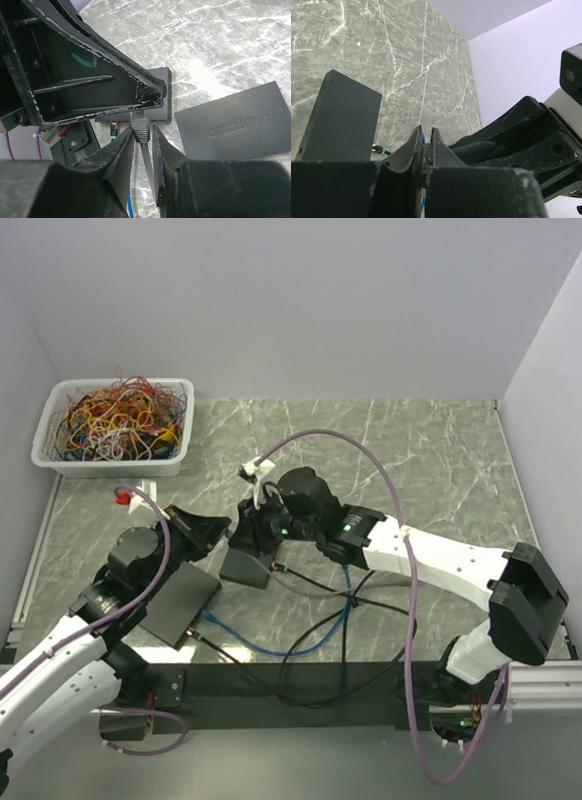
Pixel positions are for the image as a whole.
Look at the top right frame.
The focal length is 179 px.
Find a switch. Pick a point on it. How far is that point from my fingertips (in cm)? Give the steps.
Where the fingertips would meet: at (429, 131), depth ~ 14.9 cm
Switch: at (340, 122), depth ~ 27.4 cm
Ahead = object depth - fingertip depth = 27.4 - 14.9 = 12.5 cm
Right of the fingertips ~ -14.1 cm
Down from the fingertips ~ 0.2 cm
Straight-line distance = sqrt(ahead**2 + right**2 + down**2) = sqrt(12.5**2 + (-14.1)**2 + 0.2**2) = 18.8 cm
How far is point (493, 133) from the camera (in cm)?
16.1
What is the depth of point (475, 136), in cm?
16.7
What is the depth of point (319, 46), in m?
0.298
